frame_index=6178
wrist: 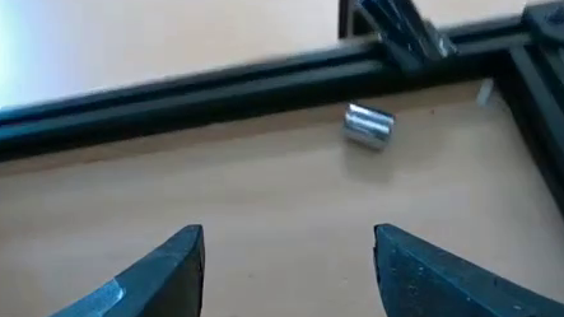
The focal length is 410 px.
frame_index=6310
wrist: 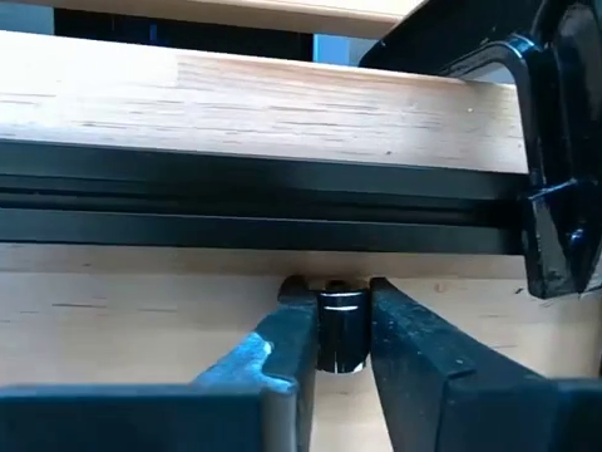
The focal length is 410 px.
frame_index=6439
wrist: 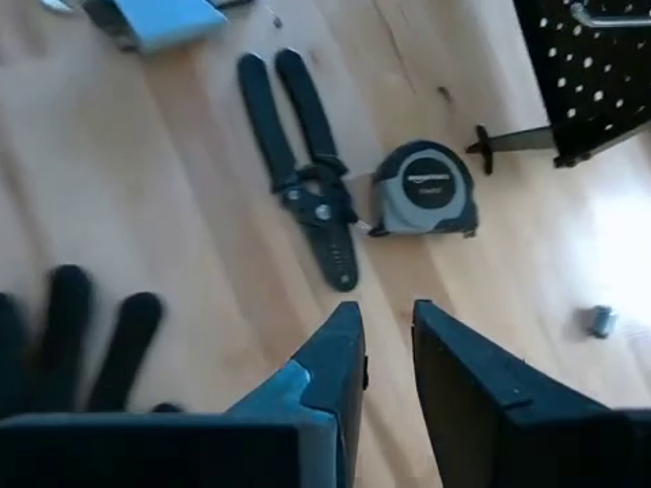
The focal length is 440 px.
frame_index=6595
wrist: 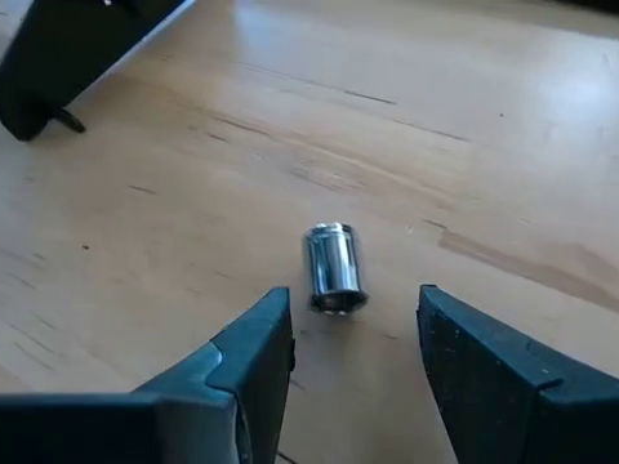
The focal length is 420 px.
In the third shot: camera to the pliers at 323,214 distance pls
27.3 centimetres
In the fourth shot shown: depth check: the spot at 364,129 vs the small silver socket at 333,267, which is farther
the spot at 364,129
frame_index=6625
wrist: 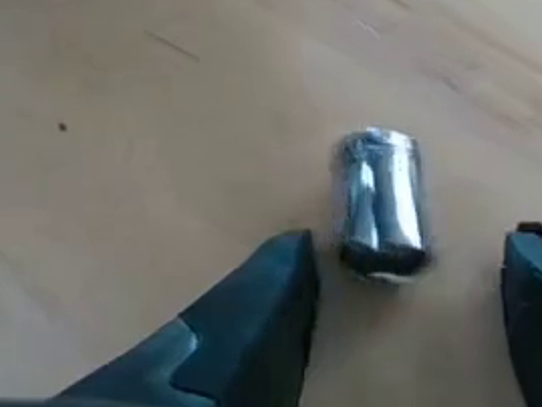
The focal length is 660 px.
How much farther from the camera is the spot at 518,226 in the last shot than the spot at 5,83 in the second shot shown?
3.4 centimetres
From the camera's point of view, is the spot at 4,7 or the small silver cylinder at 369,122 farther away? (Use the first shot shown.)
the spot at 4,7
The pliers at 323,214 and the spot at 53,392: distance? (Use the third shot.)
16.6 centimetres
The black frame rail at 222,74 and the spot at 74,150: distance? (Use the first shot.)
9.1 centimetres
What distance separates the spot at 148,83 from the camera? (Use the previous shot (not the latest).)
18.3 centimetres
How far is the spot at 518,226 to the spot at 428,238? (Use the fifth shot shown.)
1.7 centimetres
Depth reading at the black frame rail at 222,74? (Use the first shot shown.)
20.8 centimetres
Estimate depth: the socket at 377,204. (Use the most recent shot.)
10.4 centimetres
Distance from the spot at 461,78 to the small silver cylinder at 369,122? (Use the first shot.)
5.6 centimetres
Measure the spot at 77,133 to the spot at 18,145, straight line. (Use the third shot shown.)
3.0 centimetres
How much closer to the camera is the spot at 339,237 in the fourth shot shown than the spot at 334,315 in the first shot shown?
4.5 centimetres
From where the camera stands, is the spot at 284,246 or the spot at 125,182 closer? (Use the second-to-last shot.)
the spot at 284,246
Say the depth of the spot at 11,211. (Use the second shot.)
7.5 centimetres
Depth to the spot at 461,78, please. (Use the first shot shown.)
21.0 centimetres
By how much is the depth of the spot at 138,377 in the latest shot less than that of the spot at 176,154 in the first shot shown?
14.5 centimetres
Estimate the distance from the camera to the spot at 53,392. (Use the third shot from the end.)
21.3 centimetres
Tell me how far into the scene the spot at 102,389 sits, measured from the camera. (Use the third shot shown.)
22.2 centimetres
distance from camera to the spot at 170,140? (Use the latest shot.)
12.5 centimetres
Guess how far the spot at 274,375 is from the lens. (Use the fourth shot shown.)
8.1 centimetres
